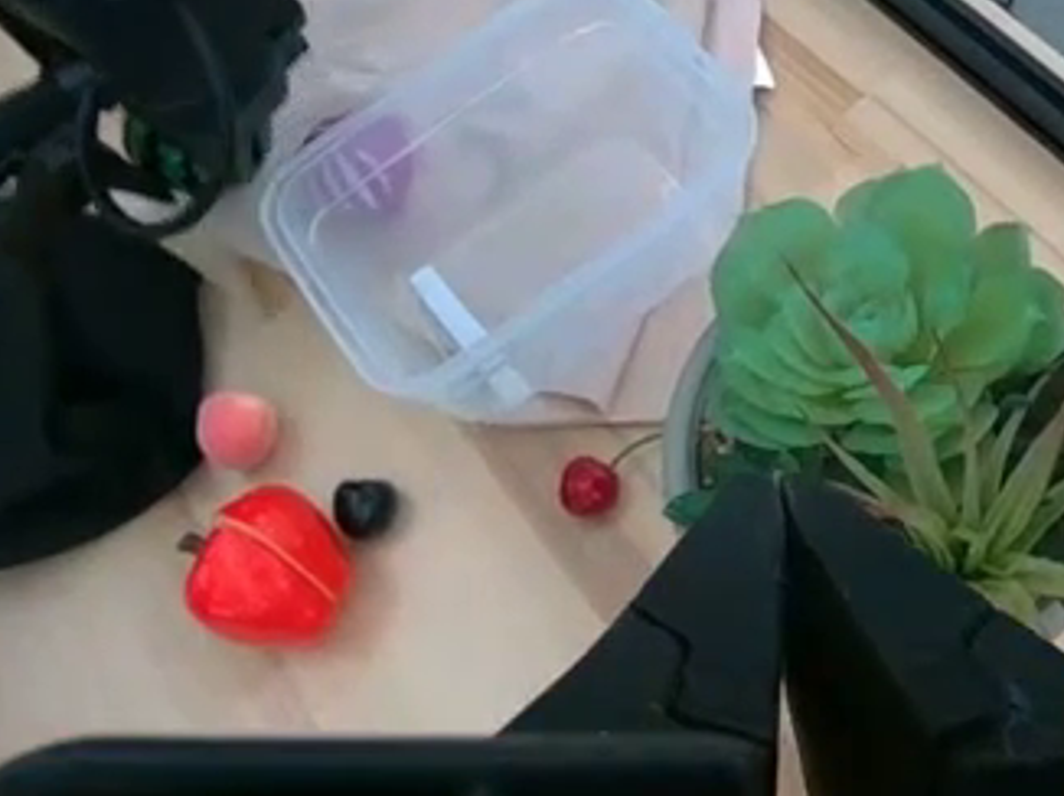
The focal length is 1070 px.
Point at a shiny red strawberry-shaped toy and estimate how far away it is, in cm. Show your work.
Pixel: (272, 575)
Edges: (269, 487), (269, 644)
Size in the image = 644 - 487 = 157 px
Physical size ≈ 5.7 cm
Distance from the camera = focal length × physical size / size in the image = 1070 × 5.7 / 157 = 38.8 cm
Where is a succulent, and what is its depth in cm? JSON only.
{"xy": [931, 282], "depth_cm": 28.1}
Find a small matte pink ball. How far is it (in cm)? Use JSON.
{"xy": [233, 422], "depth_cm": 43.5}
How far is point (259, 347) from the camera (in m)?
0.475
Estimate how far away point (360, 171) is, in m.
0.443
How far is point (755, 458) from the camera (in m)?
0.282
